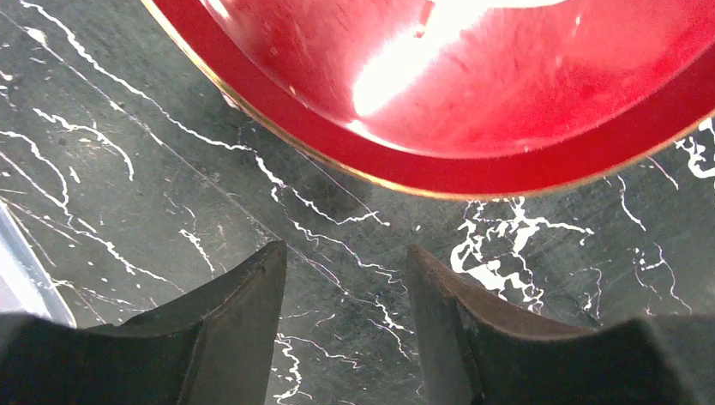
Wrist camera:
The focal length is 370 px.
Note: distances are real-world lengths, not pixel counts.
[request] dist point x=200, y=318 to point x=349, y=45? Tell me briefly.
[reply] roughly 113 millimeters
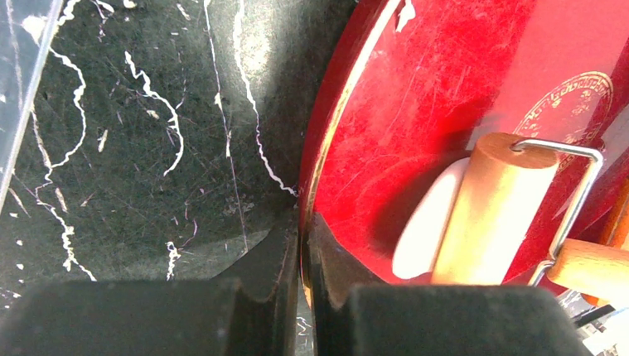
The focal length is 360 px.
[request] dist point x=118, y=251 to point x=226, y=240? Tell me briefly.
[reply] roughly 39 millimeters
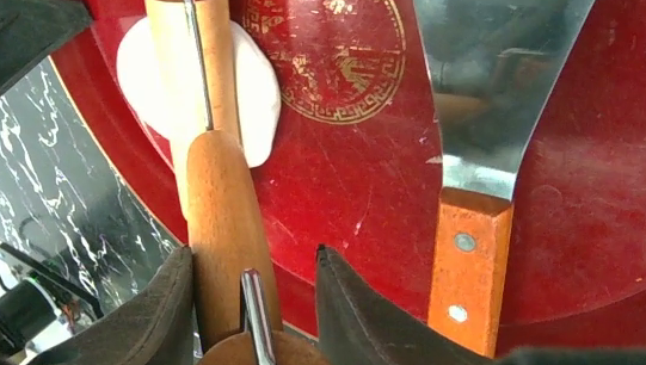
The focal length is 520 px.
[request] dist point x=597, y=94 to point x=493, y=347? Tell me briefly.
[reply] roughly 95 millimeters
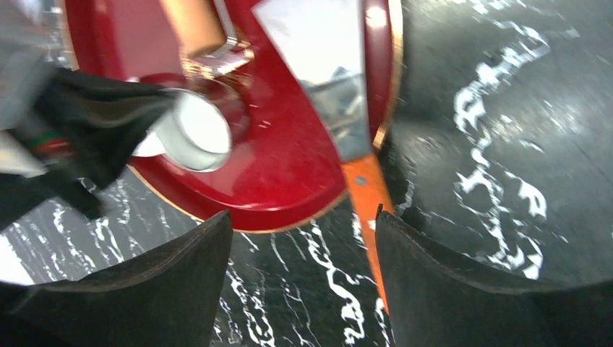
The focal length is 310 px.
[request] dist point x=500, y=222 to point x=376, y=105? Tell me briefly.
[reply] roughly 123 millimeters
